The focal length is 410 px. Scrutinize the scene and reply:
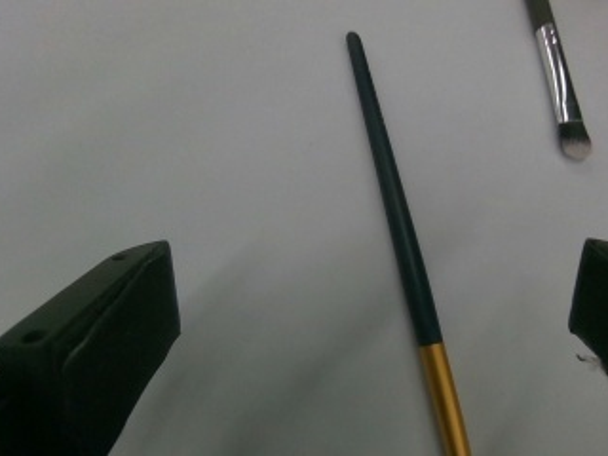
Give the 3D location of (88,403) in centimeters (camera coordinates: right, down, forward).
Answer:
(-3.2, 2.6, 6.4)

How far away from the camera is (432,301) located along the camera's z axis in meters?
0.127

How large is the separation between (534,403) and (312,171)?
0.334 ft

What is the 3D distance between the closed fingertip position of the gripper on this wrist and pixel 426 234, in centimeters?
3.2

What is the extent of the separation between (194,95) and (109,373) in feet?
0.325

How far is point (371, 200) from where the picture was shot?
0.136 m

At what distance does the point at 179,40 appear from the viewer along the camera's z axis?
0.145 meters

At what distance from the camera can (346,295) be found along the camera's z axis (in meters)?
0.128

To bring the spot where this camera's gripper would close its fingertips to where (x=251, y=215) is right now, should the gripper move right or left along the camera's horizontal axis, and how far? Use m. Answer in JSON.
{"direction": "left", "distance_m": 0.034}

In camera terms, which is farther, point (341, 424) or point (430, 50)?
point (430, 50)

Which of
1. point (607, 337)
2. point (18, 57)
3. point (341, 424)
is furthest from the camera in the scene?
point (18, 57)

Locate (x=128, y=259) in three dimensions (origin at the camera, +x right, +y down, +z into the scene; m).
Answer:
(-0.033, 0.006, 0.081)

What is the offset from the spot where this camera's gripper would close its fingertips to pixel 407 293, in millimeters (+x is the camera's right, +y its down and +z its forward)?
(15, 13, 16)

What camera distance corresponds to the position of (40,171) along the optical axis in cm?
13.1

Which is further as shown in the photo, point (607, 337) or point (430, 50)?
point (430, 50)

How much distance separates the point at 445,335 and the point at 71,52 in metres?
0.153

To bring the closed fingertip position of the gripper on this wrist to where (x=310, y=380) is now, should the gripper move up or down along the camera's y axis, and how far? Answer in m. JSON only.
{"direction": "down", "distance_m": 0.037}

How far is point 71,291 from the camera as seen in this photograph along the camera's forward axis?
0.070m

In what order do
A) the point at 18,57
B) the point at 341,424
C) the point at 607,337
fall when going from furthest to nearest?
the point at 18,57 → the point at 341,424 → the point at 607,337

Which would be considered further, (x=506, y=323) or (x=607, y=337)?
(x=506, y=323)

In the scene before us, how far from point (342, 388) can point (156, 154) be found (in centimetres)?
9.3

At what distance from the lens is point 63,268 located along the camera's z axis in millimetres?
125

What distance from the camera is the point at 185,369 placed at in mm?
120

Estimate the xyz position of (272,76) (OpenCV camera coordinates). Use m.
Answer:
(-0.011, -0.053, 0.144)

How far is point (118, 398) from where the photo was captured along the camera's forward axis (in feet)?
0.236

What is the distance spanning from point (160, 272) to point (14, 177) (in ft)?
0.254

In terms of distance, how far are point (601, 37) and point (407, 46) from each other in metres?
0.083
